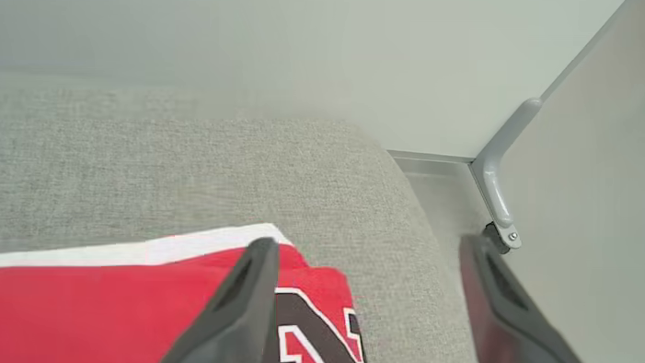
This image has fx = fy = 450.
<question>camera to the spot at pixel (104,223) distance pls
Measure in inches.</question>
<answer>9.2 in</answer>
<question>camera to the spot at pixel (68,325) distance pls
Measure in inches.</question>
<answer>6.2 in</answer>
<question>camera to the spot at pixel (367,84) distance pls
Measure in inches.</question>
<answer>27.4 in</answer>
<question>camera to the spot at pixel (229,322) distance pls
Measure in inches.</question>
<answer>3.2 in</answer>
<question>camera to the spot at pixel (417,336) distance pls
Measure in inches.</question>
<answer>10.1 in</answer>
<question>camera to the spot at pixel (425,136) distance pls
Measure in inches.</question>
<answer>32.4 in</answer>
